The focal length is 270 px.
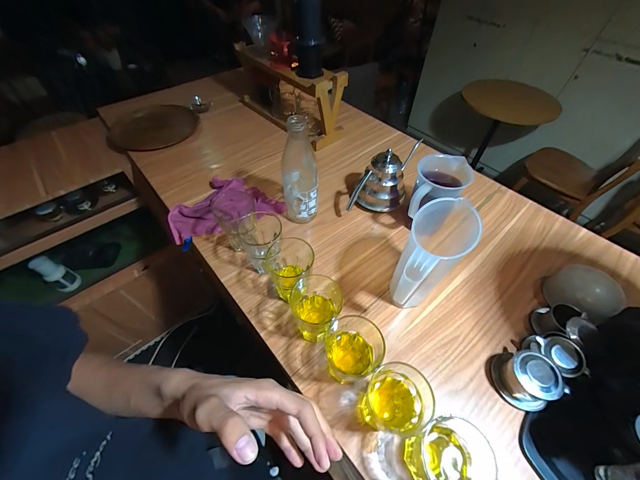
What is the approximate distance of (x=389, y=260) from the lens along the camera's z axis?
651mm

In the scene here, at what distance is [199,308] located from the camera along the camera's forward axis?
1.51 metres

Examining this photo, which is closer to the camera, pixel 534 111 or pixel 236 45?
pixel 236 45

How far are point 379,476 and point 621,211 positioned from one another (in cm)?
250.5

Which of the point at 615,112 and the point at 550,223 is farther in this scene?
the point at 615,112

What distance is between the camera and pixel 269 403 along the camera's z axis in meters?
0.26

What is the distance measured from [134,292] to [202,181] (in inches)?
28.63

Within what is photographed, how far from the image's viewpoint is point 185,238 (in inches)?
26.85

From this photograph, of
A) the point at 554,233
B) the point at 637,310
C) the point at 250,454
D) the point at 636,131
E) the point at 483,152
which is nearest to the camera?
the point at 250,454

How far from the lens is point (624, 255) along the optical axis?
25.65 inches

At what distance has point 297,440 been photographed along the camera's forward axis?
296mm

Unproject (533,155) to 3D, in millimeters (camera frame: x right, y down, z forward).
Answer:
(1621, -644, 2048)

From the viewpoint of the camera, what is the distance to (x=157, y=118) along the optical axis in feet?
3.38

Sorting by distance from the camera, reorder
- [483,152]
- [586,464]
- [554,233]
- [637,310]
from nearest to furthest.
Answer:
[586,464], [637,310], [554,233], [483,152]

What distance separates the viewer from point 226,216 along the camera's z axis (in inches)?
27.18

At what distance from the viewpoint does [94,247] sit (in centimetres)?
117.1

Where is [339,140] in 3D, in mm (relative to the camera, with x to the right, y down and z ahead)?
(70, -355, 960)

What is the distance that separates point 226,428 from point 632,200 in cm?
258.8

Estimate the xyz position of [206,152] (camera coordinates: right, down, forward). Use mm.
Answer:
(-378, -293, 900)

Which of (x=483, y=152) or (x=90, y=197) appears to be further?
(x=483, y=152)

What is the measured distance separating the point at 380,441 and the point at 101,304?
3.973 ft

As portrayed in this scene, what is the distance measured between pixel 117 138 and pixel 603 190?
243.0 centimetres

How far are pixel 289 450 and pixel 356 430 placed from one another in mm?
181
